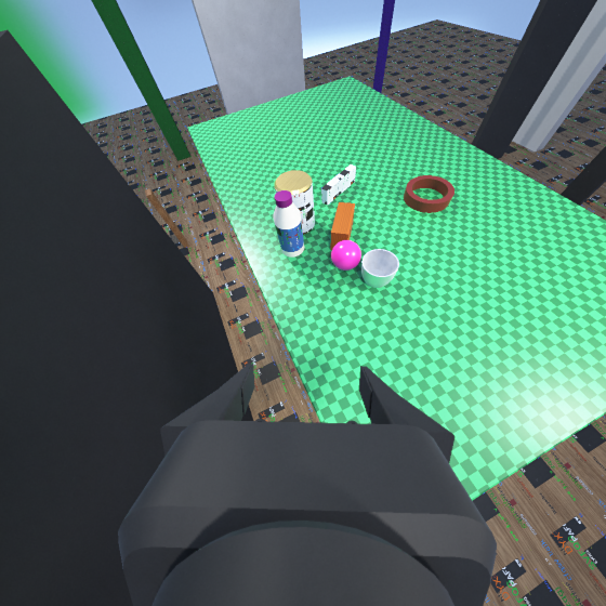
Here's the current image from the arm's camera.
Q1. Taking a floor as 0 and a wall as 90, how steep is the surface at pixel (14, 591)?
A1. 90 degrees

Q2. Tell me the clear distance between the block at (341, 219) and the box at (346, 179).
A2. 60 millimetres

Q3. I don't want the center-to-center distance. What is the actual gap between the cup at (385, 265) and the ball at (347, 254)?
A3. 8 millimetres

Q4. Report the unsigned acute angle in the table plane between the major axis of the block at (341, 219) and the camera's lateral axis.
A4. 76 degrees

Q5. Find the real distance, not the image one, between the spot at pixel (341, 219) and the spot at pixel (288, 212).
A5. 119 millimetres

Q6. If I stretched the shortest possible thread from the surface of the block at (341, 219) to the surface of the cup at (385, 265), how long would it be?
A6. 55 millimetres

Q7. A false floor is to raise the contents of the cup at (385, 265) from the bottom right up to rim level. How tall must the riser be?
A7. 45 millimetres

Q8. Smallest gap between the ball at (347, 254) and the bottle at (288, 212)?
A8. 67 millimetres

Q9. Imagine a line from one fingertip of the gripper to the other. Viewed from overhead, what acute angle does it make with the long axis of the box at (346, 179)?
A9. 49 degrees

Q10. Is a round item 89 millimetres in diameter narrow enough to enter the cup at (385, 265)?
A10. no

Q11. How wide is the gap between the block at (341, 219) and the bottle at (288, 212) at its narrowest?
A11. 57 millimetres

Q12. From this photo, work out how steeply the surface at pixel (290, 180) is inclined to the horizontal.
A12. 0 degrees

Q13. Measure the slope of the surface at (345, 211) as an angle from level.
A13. 0 degrees

